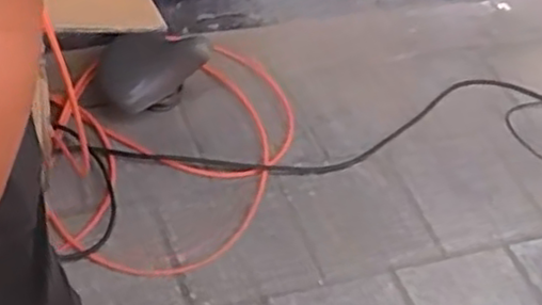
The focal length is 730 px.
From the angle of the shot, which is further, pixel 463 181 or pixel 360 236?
pixel 463 181

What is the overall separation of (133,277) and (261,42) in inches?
25.72

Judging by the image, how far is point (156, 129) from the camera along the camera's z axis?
145.9 cm

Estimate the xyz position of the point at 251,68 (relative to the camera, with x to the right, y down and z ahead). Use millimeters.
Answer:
(-46, -178, 1600)

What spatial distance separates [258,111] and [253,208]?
9.28 inches

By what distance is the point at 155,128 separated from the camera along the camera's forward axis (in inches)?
57.42

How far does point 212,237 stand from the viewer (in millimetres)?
1332

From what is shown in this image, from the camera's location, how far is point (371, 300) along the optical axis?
4.356 feet

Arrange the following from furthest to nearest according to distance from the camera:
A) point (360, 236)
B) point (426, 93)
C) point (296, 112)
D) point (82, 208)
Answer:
point (426, 93) > point (296, 112) > point (360, 236) > point (82, 208)

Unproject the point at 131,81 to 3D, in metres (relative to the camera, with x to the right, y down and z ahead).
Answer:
(-0.269, -0.137, 1.396)

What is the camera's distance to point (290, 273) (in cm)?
132.1

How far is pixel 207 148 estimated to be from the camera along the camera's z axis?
4.814 feet

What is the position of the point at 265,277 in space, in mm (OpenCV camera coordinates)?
(-12, 224, 1301)

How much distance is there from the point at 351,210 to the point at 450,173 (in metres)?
0.282

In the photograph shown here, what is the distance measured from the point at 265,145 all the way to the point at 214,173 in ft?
0.415

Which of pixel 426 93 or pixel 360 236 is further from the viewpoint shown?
pixel 426 93

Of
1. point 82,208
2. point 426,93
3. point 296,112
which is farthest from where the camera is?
point 426,93

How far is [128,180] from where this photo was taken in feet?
4.402

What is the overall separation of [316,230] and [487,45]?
0.732 metres

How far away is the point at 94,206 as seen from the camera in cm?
129.0

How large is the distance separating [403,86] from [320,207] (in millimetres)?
444

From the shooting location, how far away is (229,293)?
4.146ft

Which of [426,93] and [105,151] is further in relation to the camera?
[426,93]
